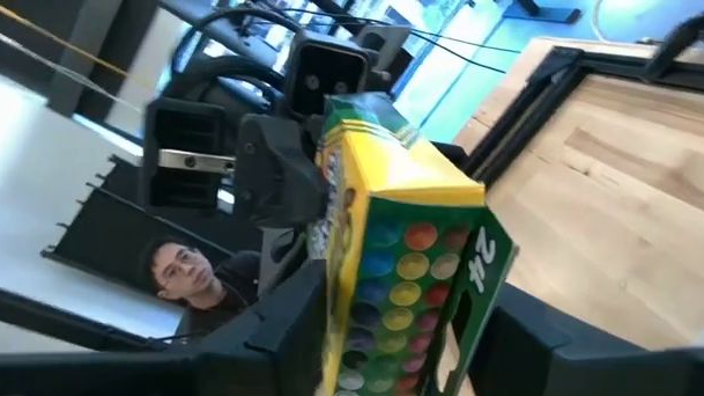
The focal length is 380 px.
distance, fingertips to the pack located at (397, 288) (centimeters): 2.1
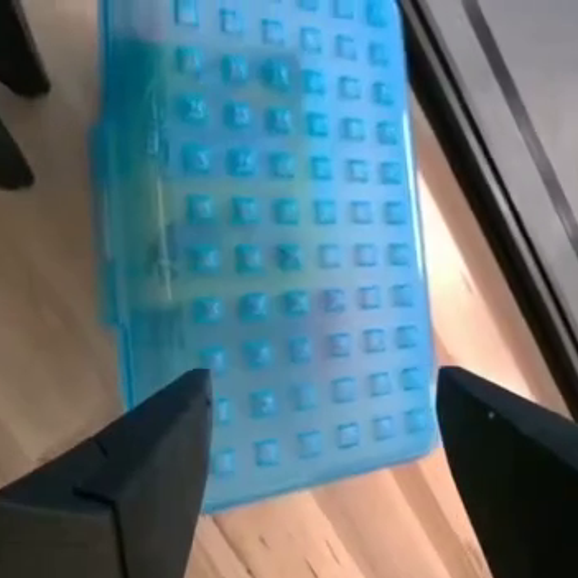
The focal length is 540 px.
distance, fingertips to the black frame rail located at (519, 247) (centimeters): 27.7
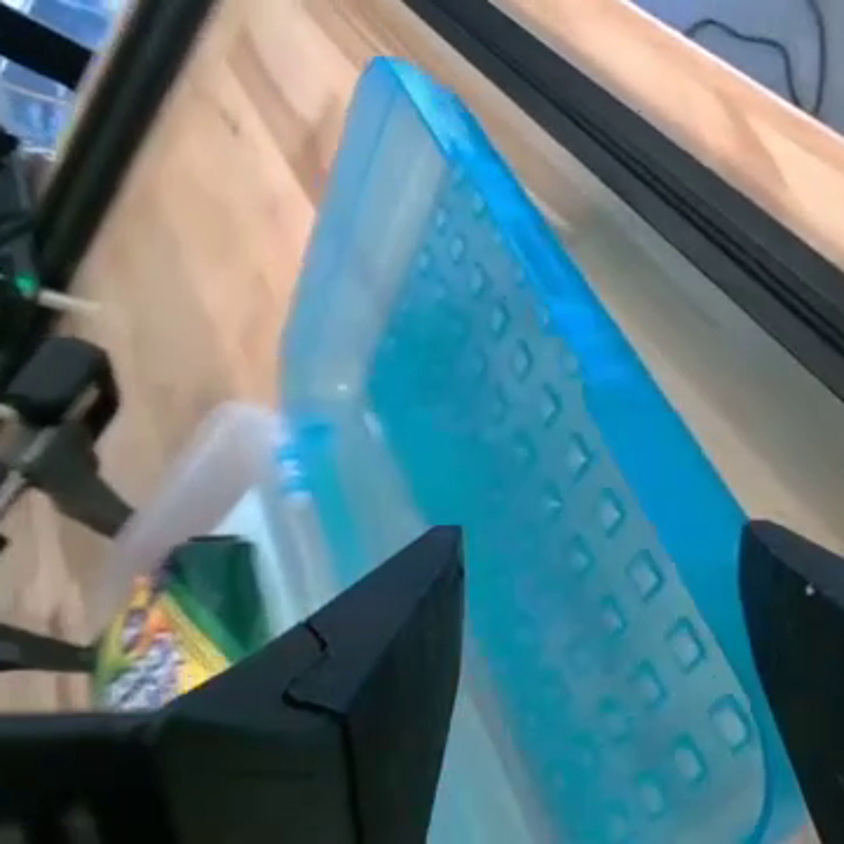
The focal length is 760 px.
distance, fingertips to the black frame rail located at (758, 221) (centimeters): 11.8
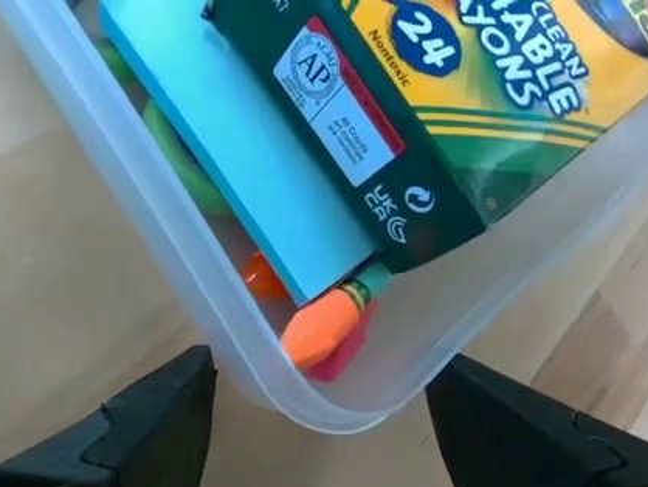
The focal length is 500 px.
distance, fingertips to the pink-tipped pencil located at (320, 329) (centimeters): 1.1
